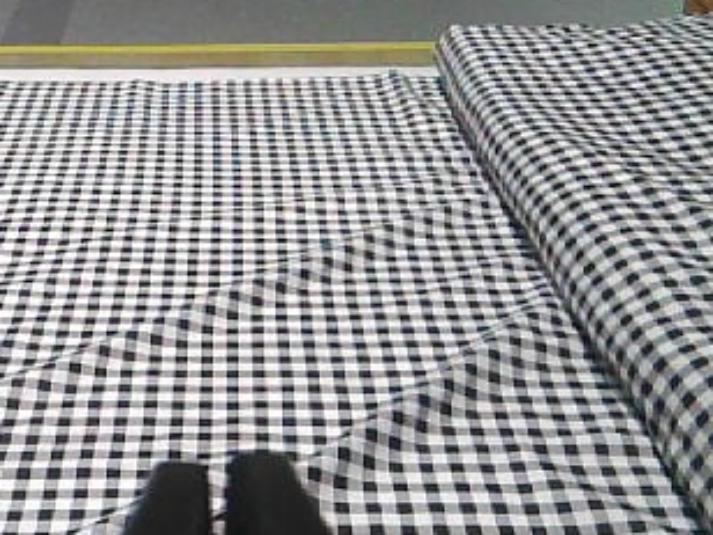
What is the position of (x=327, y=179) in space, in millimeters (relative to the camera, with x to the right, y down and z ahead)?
(-30, -92, 1199)

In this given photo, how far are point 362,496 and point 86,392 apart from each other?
231 mm

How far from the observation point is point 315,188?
1176 millimetres

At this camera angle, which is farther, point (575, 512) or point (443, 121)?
point (443, 121)

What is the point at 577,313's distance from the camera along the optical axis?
3.127ft

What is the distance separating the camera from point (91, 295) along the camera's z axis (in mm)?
981

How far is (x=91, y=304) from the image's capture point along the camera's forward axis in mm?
970

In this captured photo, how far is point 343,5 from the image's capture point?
134.66 inches

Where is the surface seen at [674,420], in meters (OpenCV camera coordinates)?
(0.210, 0.102, 0.800)

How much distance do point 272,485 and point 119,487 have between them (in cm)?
68.5

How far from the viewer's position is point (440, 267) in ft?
3.415

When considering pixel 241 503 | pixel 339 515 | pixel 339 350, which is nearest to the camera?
pixel 241 503

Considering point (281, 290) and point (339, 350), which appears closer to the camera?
point (339, 350)

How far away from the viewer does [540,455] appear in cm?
82.9

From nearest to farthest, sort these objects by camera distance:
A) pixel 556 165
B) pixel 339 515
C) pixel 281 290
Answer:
pixel 339 515 < pixel 281 290 < pixel 556 165

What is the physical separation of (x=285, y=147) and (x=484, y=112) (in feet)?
0.716

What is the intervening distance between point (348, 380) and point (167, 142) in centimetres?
48.7

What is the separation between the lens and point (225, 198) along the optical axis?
1.154 m

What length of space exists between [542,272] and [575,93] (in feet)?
0.931

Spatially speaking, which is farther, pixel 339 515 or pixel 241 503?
pixel 339 515

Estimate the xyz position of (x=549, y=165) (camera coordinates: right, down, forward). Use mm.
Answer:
(177, -94, 1084)

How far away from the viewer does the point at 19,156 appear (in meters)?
1.223

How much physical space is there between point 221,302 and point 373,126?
1.376 feet
